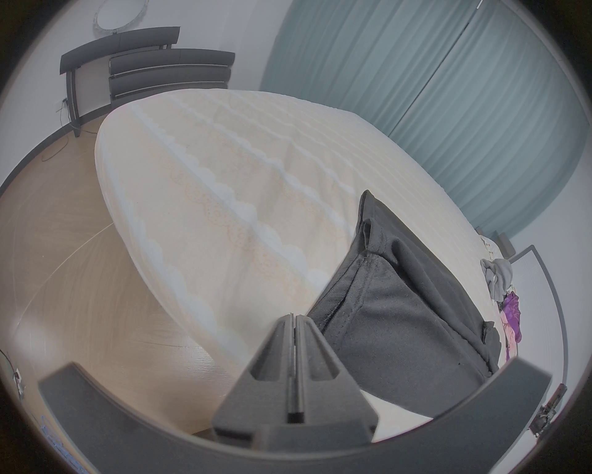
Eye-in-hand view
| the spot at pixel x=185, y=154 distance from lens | 0.14m |
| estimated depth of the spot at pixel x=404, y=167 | 0.51m |
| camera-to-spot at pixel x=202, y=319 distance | 0.08m |
